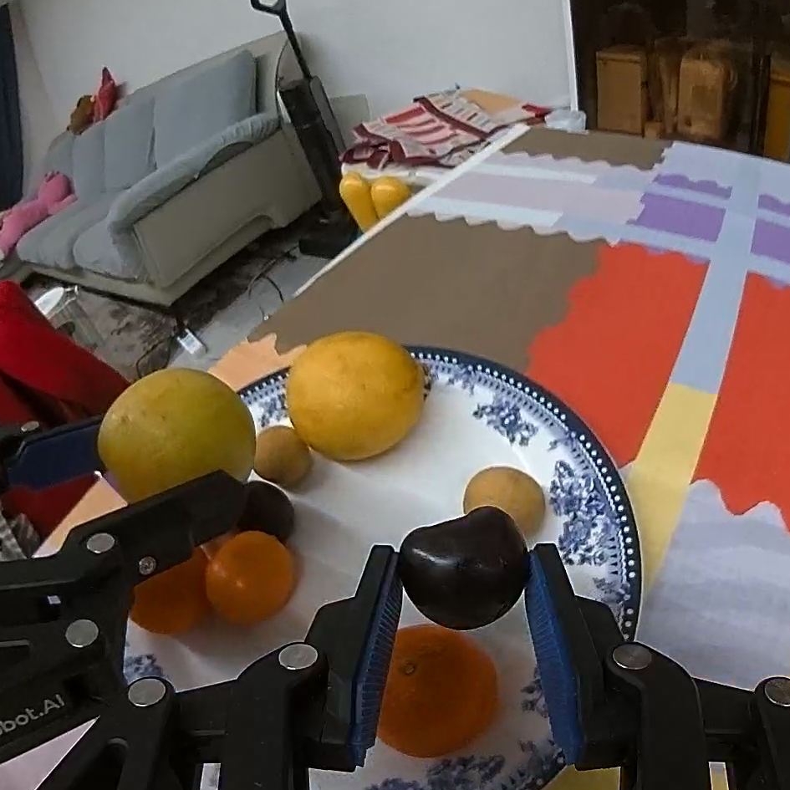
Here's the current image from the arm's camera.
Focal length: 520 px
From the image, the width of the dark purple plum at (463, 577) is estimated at 3 centimetres.
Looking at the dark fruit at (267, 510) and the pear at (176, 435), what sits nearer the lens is the pear.
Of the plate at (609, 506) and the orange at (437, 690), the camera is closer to the orange.
